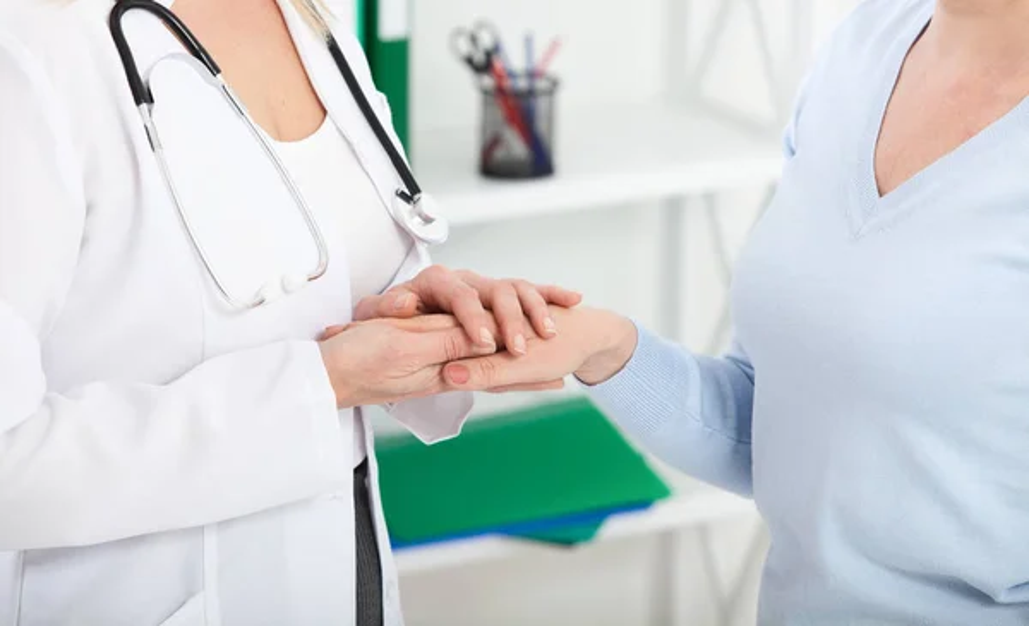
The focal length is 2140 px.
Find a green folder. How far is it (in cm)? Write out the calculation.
Location: (517, 477)
Edge pixels: (383, 491), (647, 463)
Apparent size = √((647 − 383)² + (491 − 463)²) = 265 px
Physical size ≈ 30.2 cm
Depth = focal length × physical size / apparent size = 2140 × 30.2 / 265 = 243.9 cm
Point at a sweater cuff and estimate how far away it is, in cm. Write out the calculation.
Location: (649, 385)
Edge pixels: (611, 415), (679, 357)
Apparent size = √((679 − 611)² + (415 − 357)²) = 89 px
Physical size ≈ 8.1 cm
Depth = focal length × physical size / apparent size = 2140 × 8.1 / 89 = 194.8 cm
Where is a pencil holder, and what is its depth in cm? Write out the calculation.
Location: (518, 129)
Edge pixels: (510, 179), (525, 76)
Apparent size = √((525 − 510)² + (179 − 76)²) = 104 px
Physical size ≈ 11.0 cm
Depth = focal length × physical size / apparent size = 2140 × 11.0 / 104 = 226.3 cm
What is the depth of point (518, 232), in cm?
259.5
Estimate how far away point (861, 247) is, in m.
1.772
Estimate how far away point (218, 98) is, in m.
1.698
